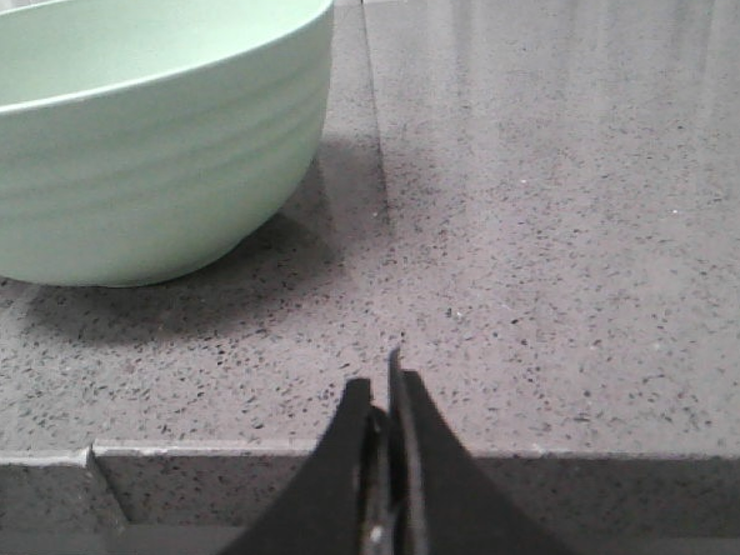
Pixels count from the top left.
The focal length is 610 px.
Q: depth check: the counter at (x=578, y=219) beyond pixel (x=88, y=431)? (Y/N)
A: Y
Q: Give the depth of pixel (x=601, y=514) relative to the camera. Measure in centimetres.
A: 18.1 cm
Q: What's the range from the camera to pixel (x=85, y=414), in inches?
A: 8.2 in
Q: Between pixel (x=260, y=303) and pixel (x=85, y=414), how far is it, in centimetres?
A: 7.3 cm
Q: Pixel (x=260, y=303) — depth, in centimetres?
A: 24.7 cm
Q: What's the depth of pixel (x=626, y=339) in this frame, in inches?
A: 8.1 in
